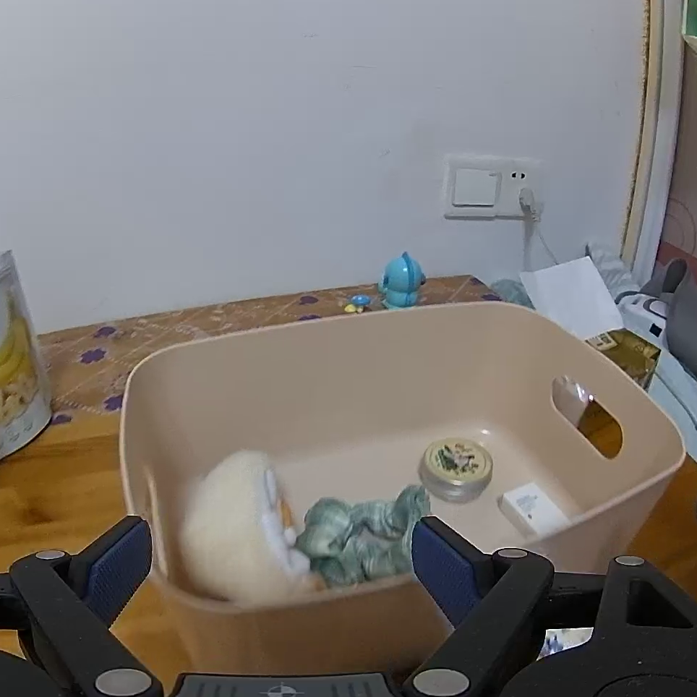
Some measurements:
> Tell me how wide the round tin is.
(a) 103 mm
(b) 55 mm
(b) 55 mm
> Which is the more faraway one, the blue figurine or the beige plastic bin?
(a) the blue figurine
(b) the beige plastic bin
(a) the blue figurine
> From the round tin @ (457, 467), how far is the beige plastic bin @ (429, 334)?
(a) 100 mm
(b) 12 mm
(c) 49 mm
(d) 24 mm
(a) 100 mm
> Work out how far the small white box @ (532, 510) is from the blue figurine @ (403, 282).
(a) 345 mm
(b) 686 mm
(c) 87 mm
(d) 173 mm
(a) 345 mm
